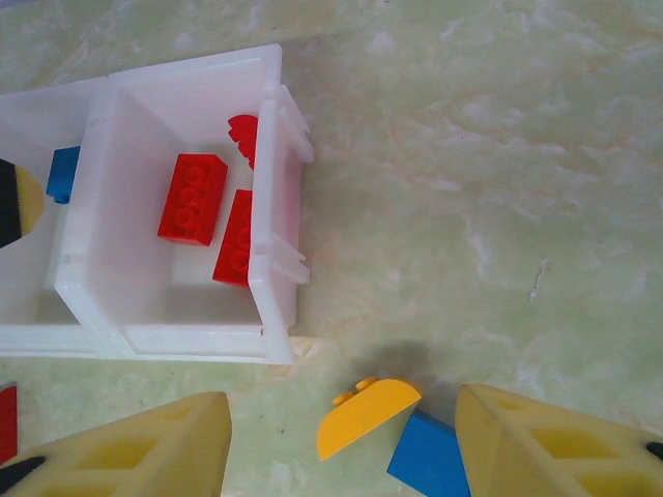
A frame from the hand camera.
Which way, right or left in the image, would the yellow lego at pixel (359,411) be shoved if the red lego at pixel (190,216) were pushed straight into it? Right.
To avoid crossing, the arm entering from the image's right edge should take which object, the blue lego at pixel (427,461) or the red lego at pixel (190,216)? The blue lego.
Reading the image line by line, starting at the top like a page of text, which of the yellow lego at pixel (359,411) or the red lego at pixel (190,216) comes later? The yellow lego.
